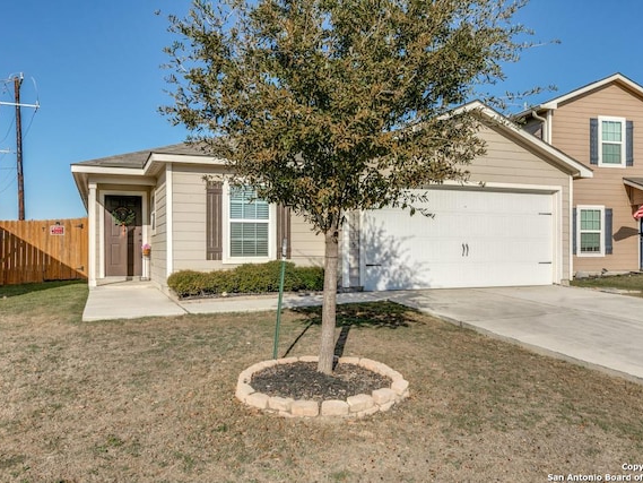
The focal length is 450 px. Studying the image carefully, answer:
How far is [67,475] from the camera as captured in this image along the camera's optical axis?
8.13 ft

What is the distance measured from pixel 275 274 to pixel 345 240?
1665mm

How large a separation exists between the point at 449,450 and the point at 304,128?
87.4 inches

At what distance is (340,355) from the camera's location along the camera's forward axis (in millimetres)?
4688

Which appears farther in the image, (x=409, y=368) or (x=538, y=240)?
(x=538, y=240)

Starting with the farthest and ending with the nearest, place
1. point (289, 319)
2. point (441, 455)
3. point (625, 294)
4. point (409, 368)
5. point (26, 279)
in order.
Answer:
point (26, 279) → point (625, 294) → point (289, 319) → point (409, 368) → point (441, 455)

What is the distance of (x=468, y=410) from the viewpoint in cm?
330

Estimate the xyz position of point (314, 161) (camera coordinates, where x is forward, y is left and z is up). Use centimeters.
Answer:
(341, 5, 61)

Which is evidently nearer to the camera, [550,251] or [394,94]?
[394,94]

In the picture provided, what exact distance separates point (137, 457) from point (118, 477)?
0.21 meters

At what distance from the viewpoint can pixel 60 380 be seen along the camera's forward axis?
396cm

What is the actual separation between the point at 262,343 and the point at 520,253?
7.58 metres

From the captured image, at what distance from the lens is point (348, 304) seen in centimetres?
777

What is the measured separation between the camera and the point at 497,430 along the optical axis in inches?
117

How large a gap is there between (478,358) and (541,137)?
11.1 m

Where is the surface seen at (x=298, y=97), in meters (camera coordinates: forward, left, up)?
(3.21, 0.16, 1.03)

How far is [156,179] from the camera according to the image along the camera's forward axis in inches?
423

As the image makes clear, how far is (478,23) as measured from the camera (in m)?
3.38

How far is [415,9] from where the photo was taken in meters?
3.13

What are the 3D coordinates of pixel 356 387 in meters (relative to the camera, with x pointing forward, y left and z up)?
(3.61, -0.29, -1.18)

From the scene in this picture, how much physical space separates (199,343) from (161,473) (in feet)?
9.03

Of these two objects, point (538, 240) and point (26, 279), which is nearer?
point (538, 240)

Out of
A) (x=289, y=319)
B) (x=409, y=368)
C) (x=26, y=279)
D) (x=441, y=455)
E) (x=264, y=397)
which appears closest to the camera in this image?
(x=441, y=455)
